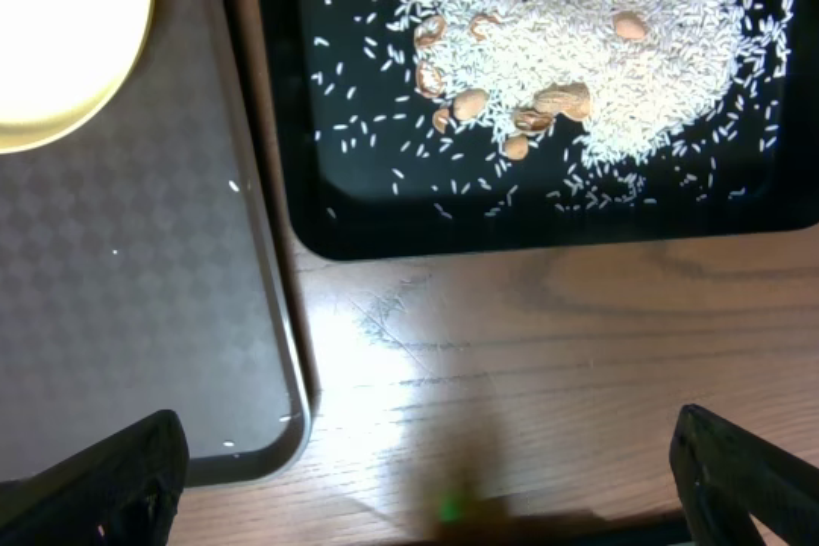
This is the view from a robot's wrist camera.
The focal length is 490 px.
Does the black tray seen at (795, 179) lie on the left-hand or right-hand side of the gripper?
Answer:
From what I can see, right.
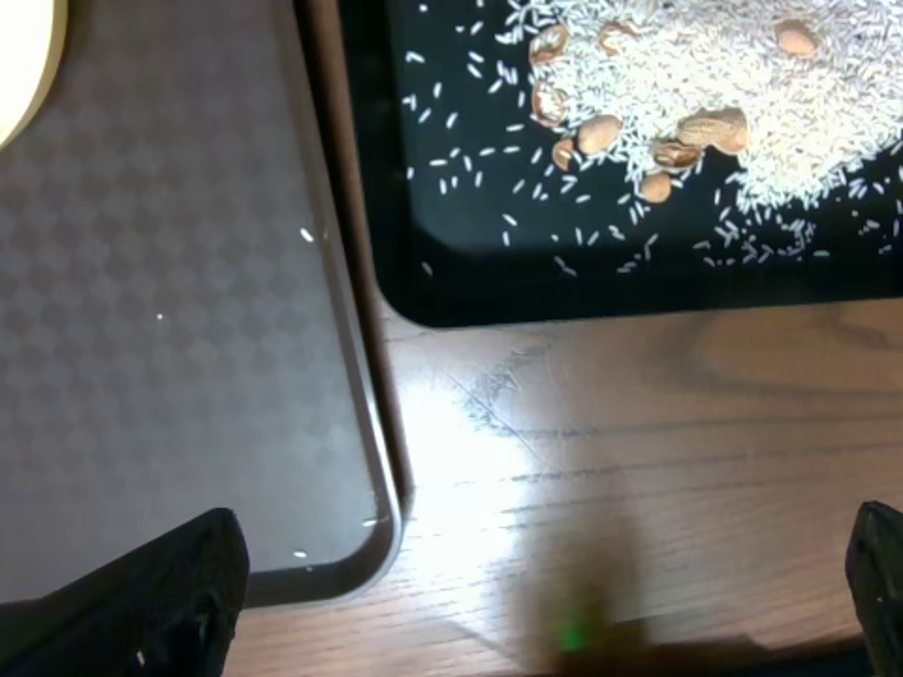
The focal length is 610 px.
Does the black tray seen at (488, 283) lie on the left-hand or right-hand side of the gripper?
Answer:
From what I can see, left.
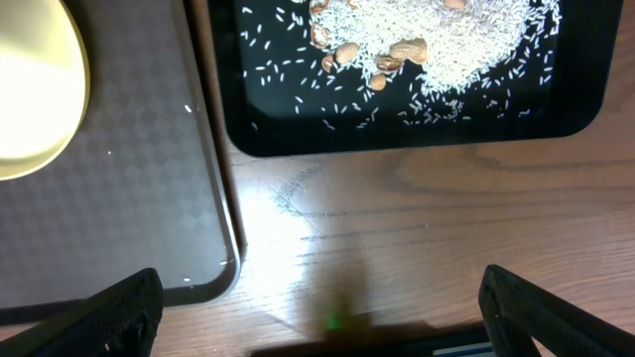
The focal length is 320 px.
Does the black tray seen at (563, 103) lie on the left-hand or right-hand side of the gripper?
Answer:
From what I can see, right.
